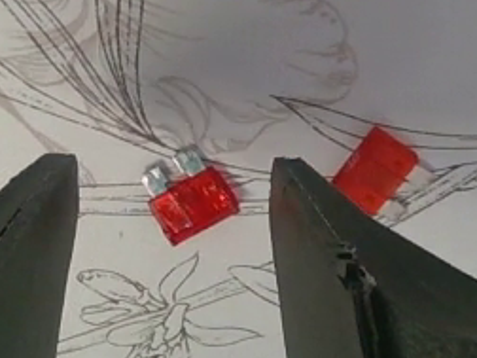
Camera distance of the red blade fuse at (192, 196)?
It's about 0.173m away.

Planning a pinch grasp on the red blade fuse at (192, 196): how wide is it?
0.019m or so.

